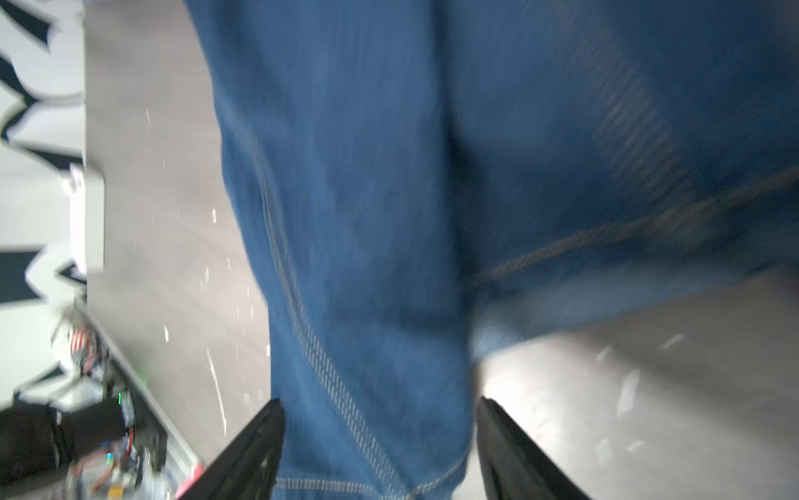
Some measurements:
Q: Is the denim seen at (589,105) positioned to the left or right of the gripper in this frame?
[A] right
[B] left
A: A
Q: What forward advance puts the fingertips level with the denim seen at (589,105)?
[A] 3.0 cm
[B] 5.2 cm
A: B
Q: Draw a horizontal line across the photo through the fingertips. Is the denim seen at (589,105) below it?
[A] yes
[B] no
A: B
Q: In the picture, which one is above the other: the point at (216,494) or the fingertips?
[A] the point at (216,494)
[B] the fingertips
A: B
